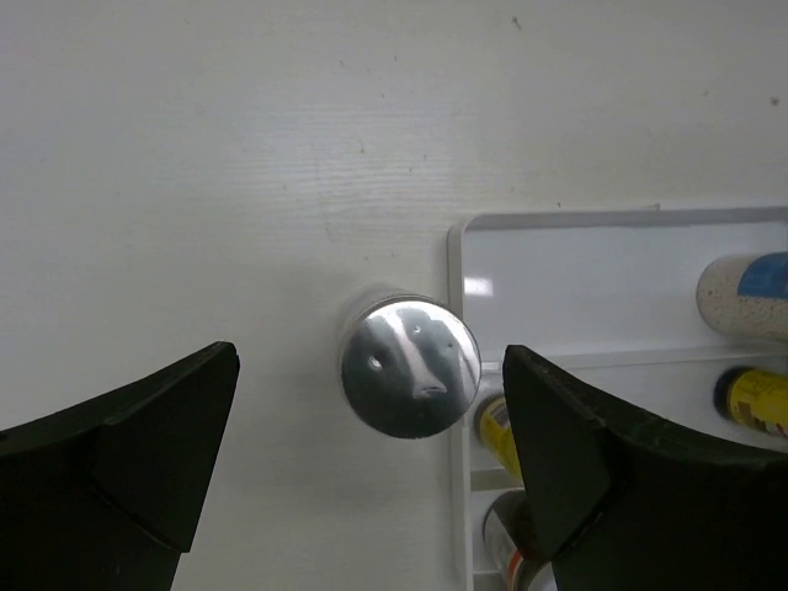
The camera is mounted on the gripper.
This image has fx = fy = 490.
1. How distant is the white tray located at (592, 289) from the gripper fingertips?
~25.2 centimetres.
